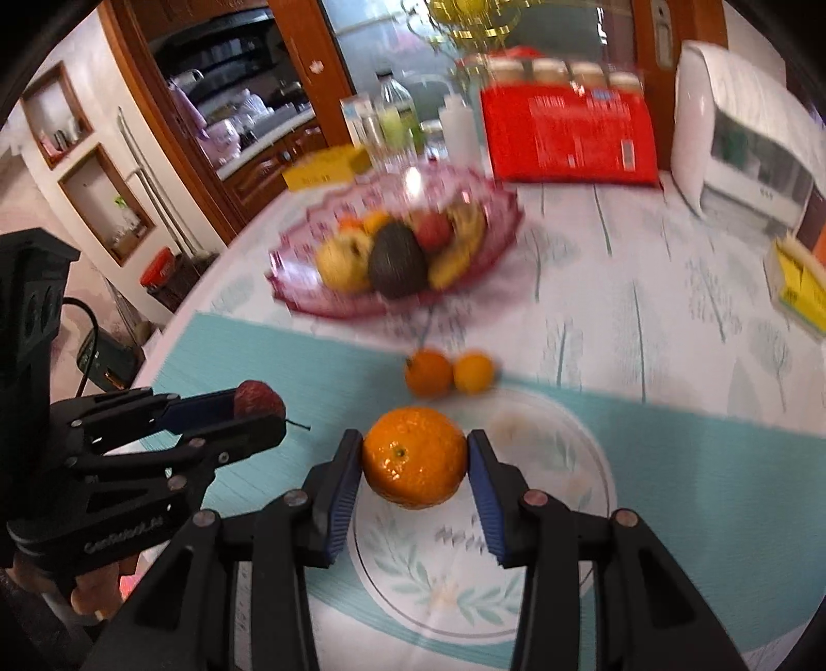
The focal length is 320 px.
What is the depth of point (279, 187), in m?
1.349
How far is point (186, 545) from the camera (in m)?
0.052
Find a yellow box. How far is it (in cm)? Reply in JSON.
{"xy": [336, 164], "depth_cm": 51.7}
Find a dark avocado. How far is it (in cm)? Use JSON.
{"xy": [397, 264], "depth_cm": 27.3}
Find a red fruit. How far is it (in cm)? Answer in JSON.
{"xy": [253, 397], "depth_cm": 14.1}
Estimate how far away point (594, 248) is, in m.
0.313
